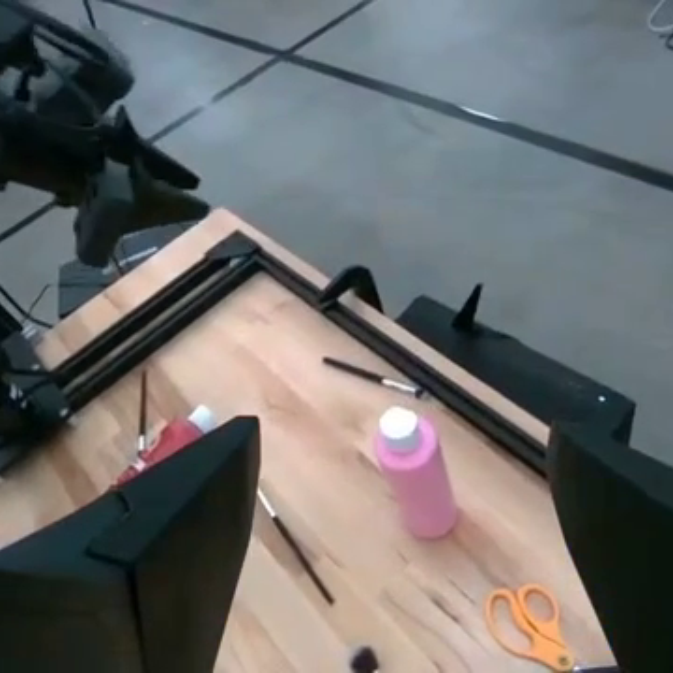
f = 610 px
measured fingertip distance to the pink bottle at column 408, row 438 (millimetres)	333
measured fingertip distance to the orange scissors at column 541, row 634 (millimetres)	448
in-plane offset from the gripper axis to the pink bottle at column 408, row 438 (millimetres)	32 right, 164 down
